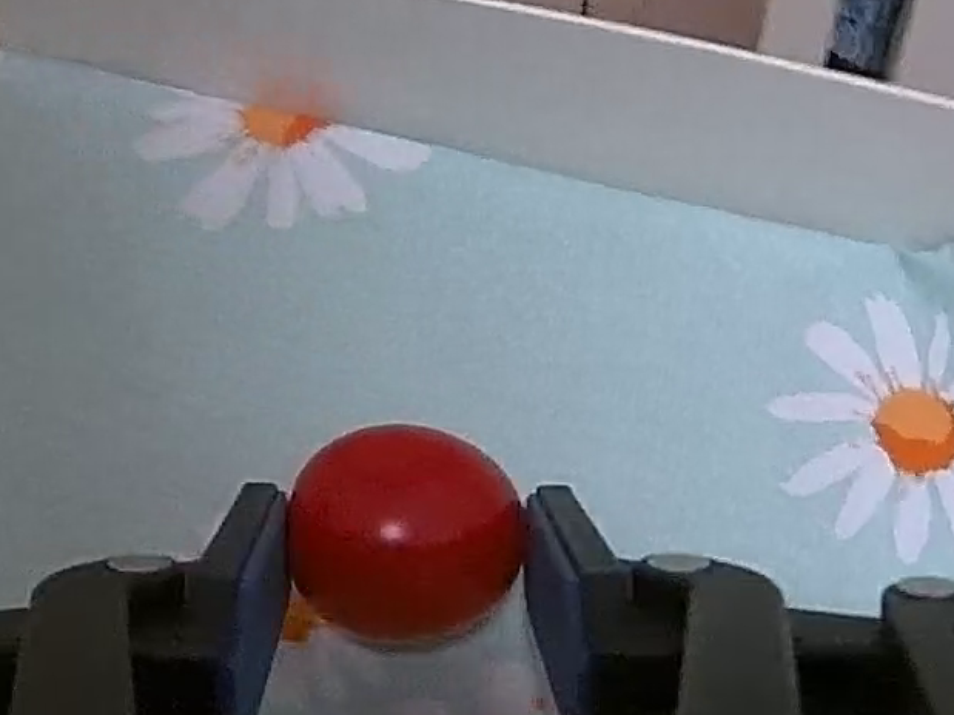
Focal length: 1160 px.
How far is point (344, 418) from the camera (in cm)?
19.9
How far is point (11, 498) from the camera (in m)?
0.189
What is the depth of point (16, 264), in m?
0.226
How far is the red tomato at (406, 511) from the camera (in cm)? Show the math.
True size ≈ 2.7 cm
Edges: (406, 426), (406, 644)
Apparent size = 644 − 426 = 218 px
Depth = focal length × true size ÷ apparent size = 1160 × 2.7 ÷ 218 = 14.4 cm
